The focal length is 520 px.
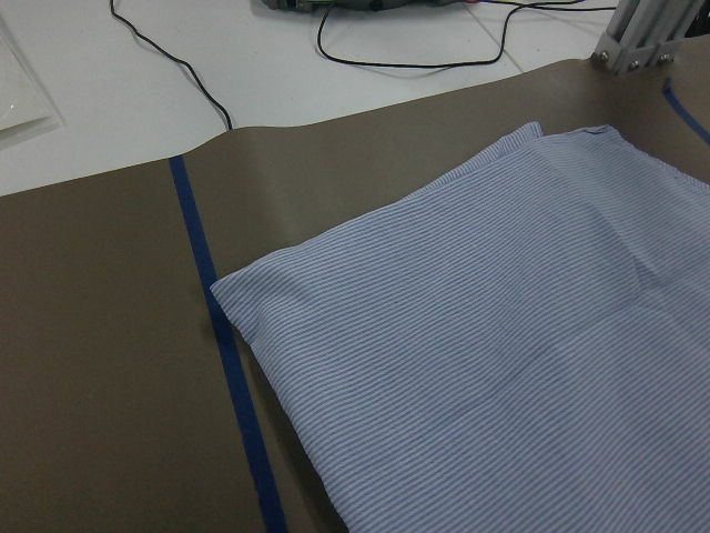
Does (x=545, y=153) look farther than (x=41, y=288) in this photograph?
Yes

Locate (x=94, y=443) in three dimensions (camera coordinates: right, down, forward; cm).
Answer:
(-13.3, 8.9, 26.3)

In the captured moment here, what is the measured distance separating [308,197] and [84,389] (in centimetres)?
18.1

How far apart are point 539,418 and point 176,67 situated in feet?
1.773

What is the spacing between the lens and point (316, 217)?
0.352 m

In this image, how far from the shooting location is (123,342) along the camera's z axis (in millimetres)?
294

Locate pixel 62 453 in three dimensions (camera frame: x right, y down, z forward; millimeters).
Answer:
(-148, 93, 259)

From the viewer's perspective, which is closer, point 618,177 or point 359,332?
point 359,332

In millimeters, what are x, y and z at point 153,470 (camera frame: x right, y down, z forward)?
(-101, 100, 257)

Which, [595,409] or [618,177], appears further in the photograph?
[618,177]

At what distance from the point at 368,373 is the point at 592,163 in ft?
0.793

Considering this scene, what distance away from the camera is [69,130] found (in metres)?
0.532

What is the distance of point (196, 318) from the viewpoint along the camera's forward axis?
0.306 m

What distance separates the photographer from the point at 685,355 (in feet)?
0.990

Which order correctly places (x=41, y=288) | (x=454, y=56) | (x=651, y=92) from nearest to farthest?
(x=41, y=288) < (x=651, y=92) < (x=454, y=56)

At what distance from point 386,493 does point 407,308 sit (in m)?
0.105

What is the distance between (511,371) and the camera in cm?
29.2

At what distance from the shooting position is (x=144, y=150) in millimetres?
521

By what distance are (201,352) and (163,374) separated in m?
0.023

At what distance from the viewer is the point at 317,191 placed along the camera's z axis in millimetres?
363

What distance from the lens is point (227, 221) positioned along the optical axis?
345 mm

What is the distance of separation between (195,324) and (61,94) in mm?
409

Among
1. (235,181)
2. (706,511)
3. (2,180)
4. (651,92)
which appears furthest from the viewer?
(2,180)
